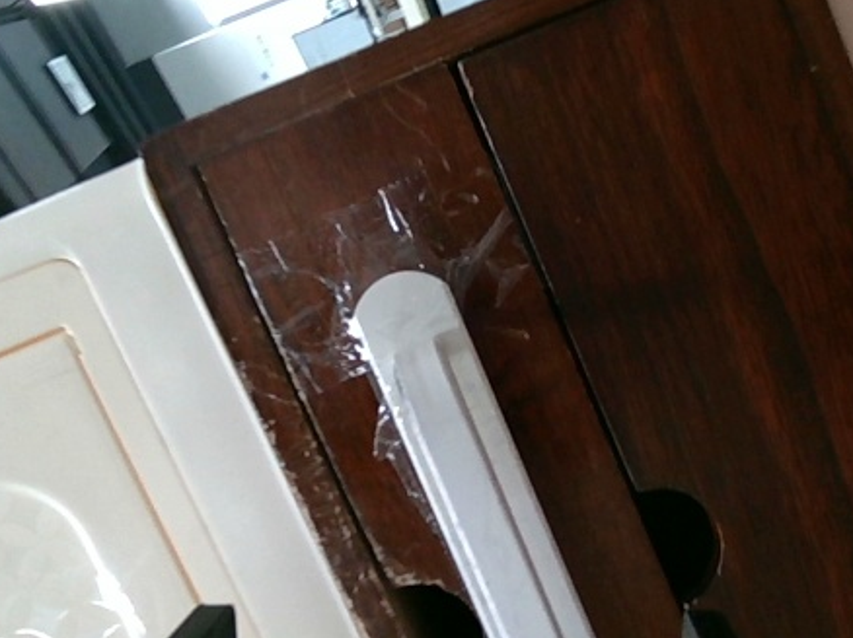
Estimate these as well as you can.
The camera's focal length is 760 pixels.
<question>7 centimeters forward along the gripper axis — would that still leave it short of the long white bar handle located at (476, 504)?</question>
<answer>No.</answer>
